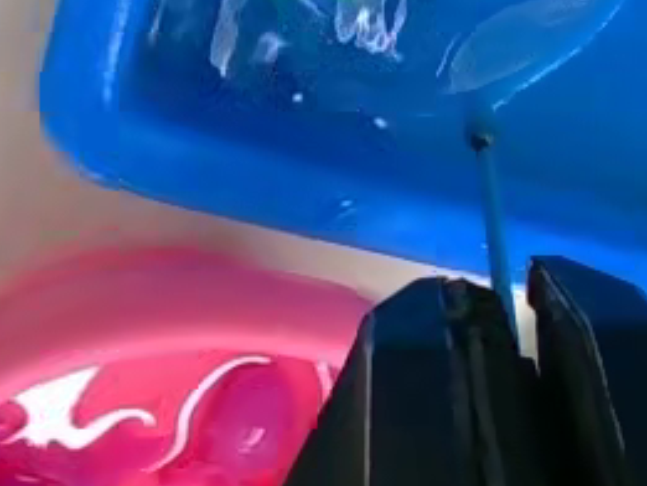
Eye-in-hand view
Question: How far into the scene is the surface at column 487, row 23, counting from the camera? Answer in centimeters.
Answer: 18.7 centimeters

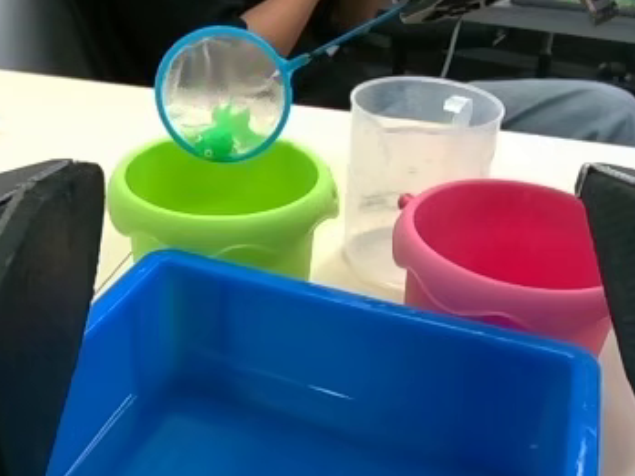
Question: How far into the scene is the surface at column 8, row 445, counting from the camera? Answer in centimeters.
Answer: 6.4 centimeters

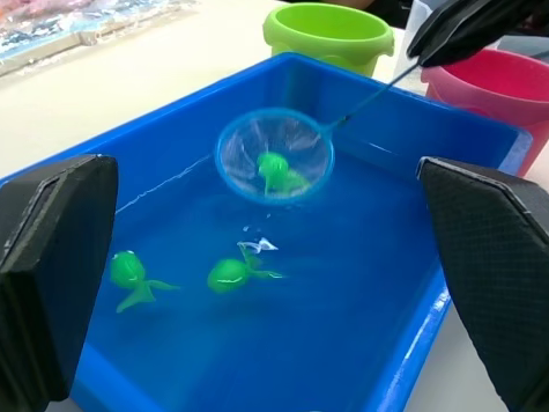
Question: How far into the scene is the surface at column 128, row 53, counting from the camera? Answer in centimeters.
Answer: 52.3 centimeters

